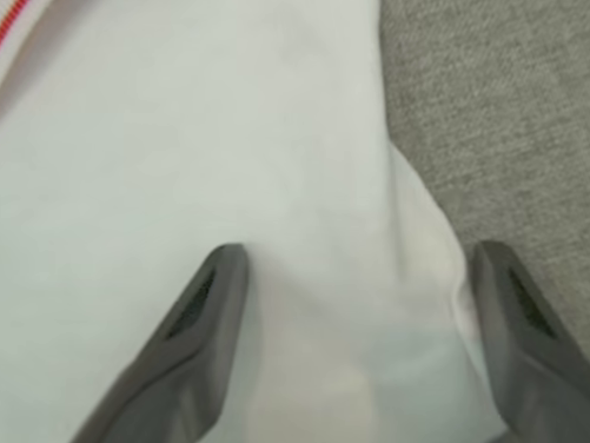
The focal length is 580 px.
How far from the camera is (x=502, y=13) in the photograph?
0.095 meters

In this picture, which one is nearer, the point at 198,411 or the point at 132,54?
the point at 198,411

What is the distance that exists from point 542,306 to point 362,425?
36 mm

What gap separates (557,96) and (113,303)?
8.5cm

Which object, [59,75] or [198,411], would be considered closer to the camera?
[198,411]

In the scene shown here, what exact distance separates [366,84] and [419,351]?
0.045 meters

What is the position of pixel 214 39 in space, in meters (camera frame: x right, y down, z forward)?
(-0.015, -0.033, 0.107)

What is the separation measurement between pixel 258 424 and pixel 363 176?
1.83 inches

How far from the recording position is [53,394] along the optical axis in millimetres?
108

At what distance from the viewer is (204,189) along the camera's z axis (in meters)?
0.107

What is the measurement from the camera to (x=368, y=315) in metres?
0.095

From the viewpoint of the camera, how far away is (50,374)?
0.357ft

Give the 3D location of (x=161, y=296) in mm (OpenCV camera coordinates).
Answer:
(-24, 13, 106)

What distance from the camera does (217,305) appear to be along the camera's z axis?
8.9 cm

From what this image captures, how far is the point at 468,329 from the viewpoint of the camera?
91 mm

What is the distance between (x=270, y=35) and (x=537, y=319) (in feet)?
0.215

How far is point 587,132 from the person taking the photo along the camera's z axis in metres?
0.088

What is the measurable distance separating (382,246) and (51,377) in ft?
0.211

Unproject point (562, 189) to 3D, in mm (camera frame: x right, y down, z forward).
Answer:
(42, -5, 88)

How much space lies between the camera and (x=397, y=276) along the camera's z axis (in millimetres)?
93
